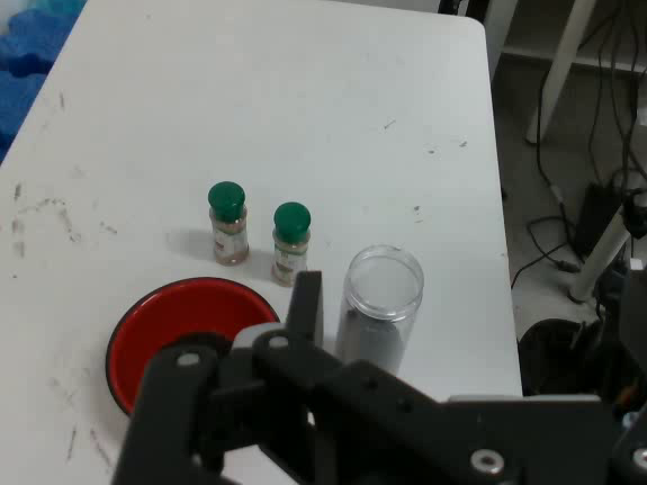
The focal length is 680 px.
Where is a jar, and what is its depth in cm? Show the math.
Position in the image: (226, 197)
Opposite edges: (211, 224), (245, 221)
Size in pixels = sqrt((245 - 211)^2 + (224 - 221)^2) = 34 px
Physical size: about 3.4 cm
Depth = focal length * physical size / size in pixels = 680 * 3.4 / 34 = 68.0 cm
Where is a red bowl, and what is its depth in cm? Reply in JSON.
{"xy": [204, 310], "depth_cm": 67.3}
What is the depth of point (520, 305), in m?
1.39
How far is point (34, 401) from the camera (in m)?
0.64
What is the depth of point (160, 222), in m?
0.77
